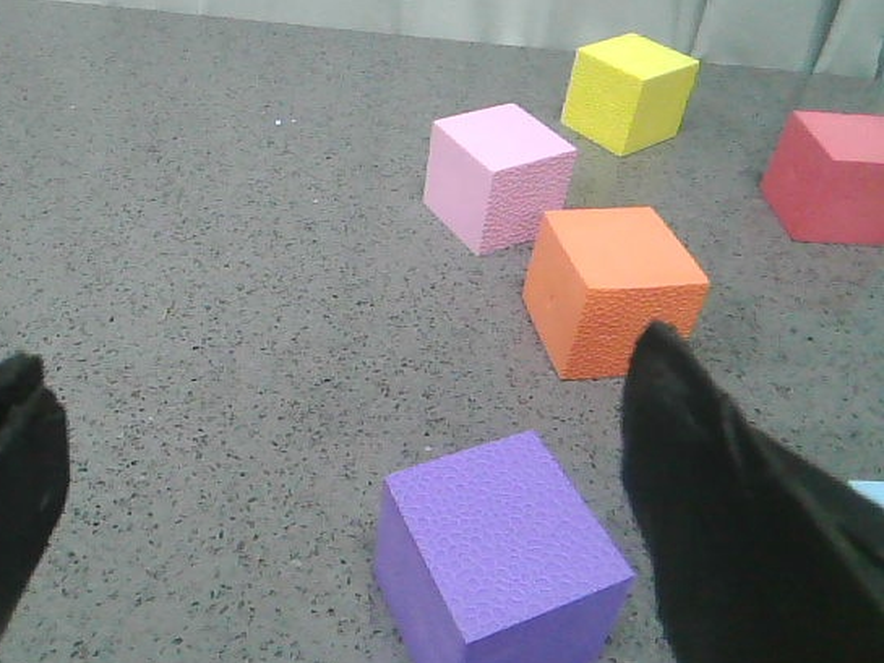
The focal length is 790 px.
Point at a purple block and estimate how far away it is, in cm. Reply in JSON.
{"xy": [500, 573], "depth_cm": 24.5}
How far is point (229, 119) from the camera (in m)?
0.58
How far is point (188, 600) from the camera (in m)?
0.29
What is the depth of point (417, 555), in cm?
25.2
